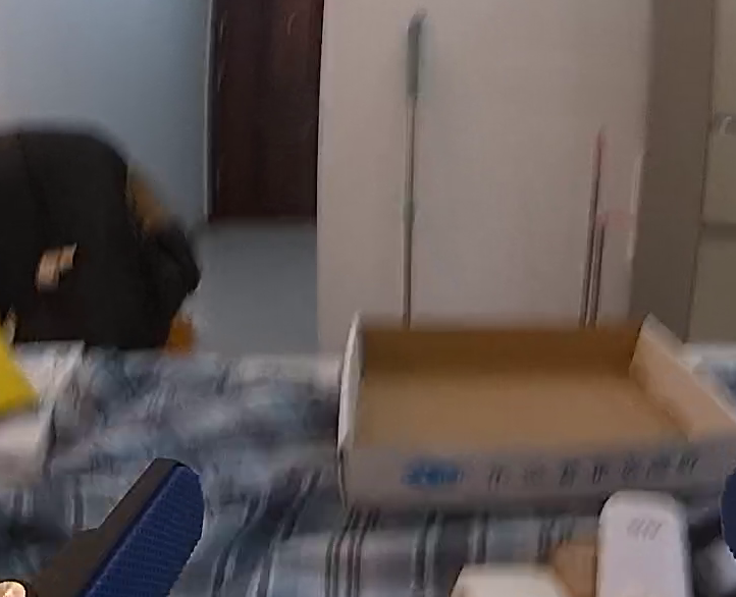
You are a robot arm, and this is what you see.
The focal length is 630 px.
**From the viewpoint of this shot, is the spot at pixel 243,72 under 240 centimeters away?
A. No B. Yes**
A

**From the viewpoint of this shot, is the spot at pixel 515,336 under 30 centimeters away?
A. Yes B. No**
B

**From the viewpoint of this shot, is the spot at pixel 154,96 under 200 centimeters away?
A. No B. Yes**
A

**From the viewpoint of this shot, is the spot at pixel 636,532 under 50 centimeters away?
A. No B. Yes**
B

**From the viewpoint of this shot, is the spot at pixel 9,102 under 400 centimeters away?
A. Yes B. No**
A

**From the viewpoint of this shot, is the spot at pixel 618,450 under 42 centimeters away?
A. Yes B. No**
A

